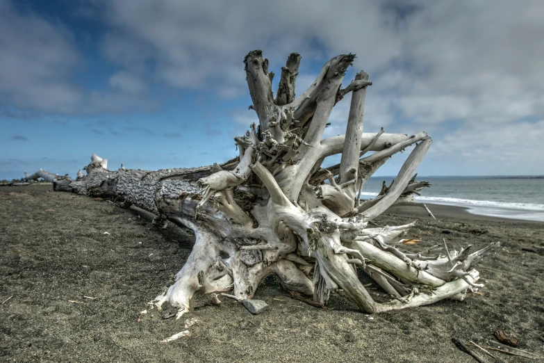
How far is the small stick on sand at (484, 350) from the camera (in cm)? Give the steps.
Edges: (469, 340), (496, 358)
Real span ≈ 28.7 cm
Apparent span = √((496 - 469)² + (358 - 340)²) = 32 px
Focal length ≈ 300 px
Distance from the camera = focal length × real span / apparent span = 300 × 28.7 / 32 = 269.1 cm
